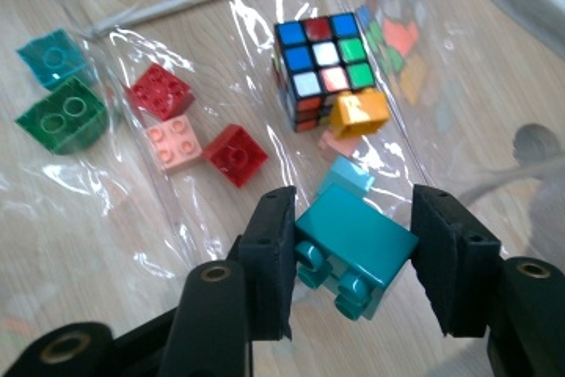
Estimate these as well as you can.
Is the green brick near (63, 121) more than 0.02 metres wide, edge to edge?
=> yes
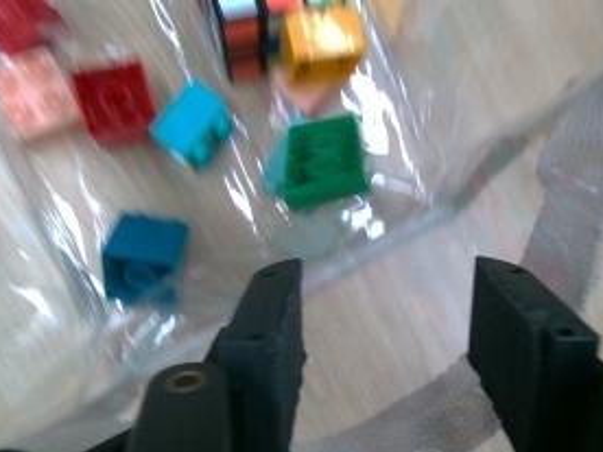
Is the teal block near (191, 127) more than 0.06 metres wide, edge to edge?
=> no
